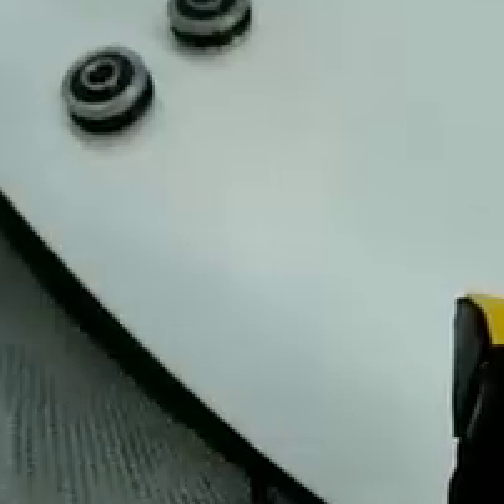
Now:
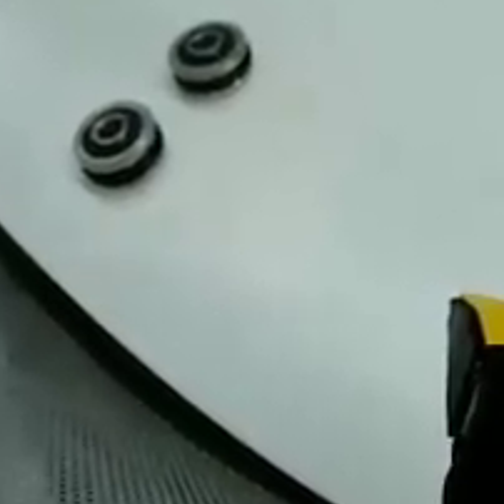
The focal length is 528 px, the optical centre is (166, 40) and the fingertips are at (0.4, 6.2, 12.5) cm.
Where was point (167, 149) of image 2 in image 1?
[157, 101]
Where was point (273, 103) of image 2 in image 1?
[270, 67]
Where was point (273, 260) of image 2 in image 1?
[260, 228]
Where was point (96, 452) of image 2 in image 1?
[53, 395]
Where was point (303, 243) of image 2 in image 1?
[293, 213]
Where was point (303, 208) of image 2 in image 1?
[294, 177]
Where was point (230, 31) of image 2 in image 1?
out of view
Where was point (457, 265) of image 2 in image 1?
[455, 259]
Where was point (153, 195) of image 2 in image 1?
[141, 147]
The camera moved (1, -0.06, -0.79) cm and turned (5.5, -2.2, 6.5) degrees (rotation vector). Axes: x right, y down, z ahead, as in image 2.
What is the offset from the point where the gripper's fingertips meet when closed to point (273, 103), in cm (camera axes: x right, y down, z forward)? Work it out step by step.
In image 1: (270, 67)
Lens distortion: small
Corrected for the turn = (270, 67) rotated by (-5.5, 2.2, -6.5) degrees = (298, 105)
Disparity in x = 298 - 273 = 25 px
Pixels from centre = 298 - 166 = 132 px
Depth = (focal length × move right - pixels from centre × move ahead) / disparity = (528 × 1 - 132 × (-0.79)) / 25 = (528 - (-104.28)) / 25 = 632.28 / 25 = 25.3 cm
Right of the camera = (x - centre x) × depth / focal length = (273 - 166) × 25.3 / 528 = 5.1 cm
Down from the camera = (y - centre y) × depth / focal length = (103 - 40) × 25.3 / 528 = 3.0 cm
From the fingertips = (right, down, depth) - fingertips = (5.1, 3.0, 25.3) - (0.4, 6.2, 12.5) = (4.7, -3.2, 12.8) cm
Would closing now pinch that exact spot? no
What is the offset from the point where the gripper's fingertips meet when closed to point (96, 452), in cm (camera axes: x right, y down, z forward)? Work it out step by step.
In image 1: (53, 395)
Lens distortion: too large to triangulate
Depth by eye ≈ 14.5 cm
Right of the camera ≈ -2.5 cm
Down from the camera ≈ 14.7 cm
From the fingertips = (right, down, depth) - fingertips = (-2.5, 14.7, 14.5) - (0.4, 6.2, 12.5) = (-2.9, 8.5, 2.0) cm
Would closing now pinch that exact spot? no
